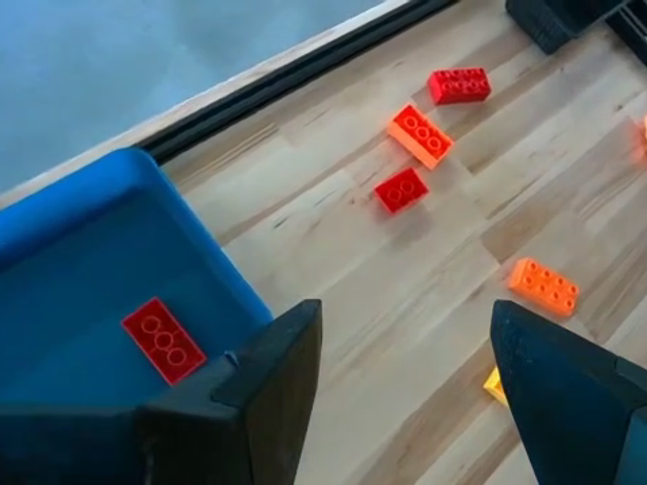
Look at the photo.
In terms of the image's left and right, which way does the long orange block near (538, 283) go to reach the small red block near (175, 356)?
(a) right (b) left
(b) left
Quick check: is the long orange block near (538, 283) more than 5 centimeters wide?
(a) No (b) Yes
(a) No
